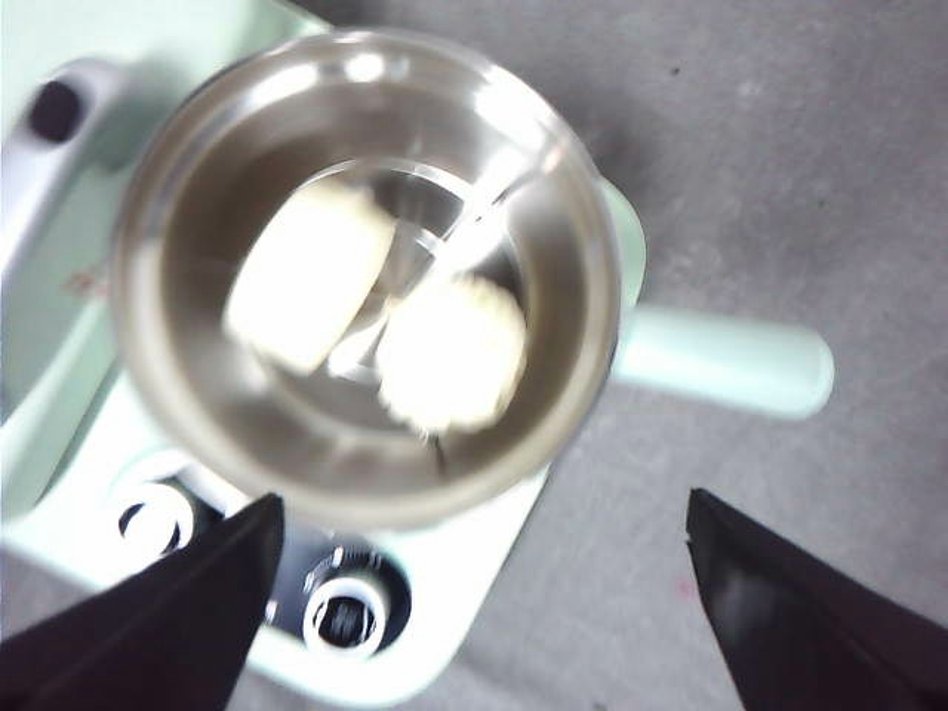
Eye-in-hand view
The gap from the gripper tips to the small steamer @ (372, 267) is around 4.7 in.
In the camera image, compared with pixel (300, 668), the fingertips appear higher.
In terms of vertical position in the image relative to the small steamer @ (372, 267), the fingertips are further down.
